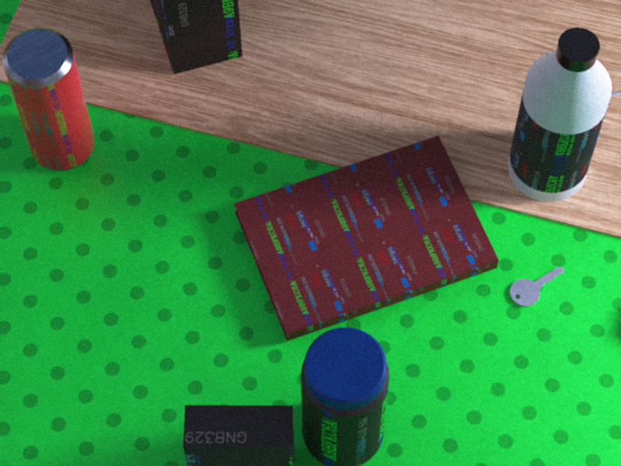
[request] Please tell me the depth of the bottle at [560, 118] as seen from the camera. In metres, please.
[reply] ~1.16 meters
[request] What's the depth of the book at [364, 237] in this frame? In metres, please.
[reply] ~1.23 meters
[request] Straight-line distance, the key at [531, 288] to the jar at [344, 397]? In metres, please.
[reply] ~0.24 meters
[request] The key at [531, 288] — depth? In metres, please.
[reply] ~1.23 meters
